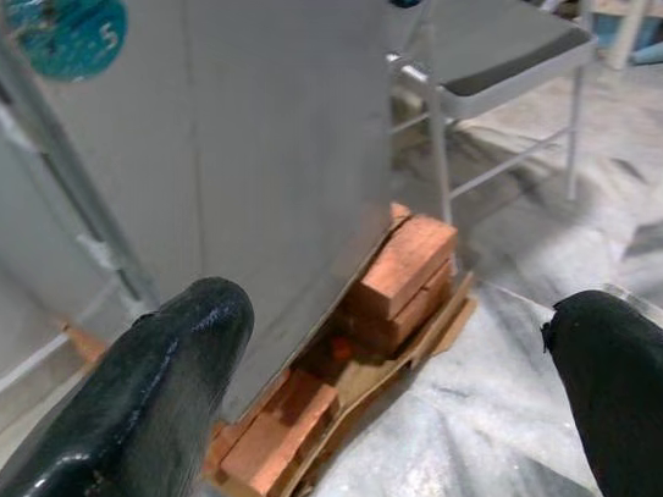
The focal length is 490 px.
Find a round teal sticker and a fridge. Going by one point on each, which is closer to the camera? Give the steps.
Round teal sticker: pixel (67, 34), depth ≈ 28.8 cm
Fridge: pixel (270, 160), depth ≈ 49.1 cm
Compare the depths: 28.8 < 49.1
Closer to the camera: round teal sticker
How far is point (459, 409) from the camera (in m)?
0.856
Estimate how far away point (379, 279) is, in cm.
81.0
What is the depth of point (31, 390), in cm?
86.5
